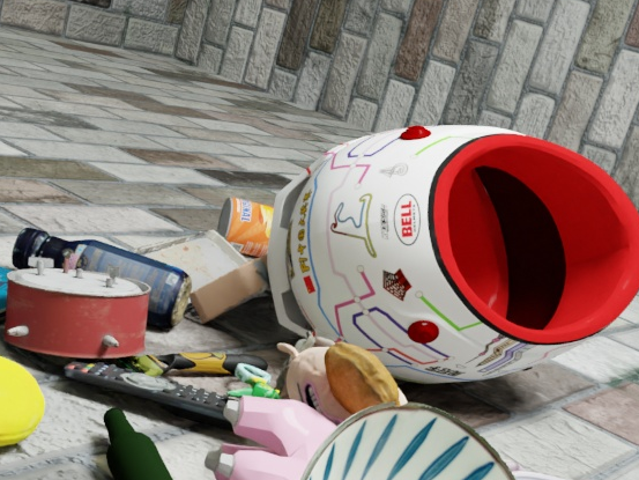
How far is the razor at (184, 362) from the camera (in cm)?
86.0
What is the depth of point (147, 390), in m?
0.763
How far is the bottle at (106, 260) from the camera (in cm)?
94.6
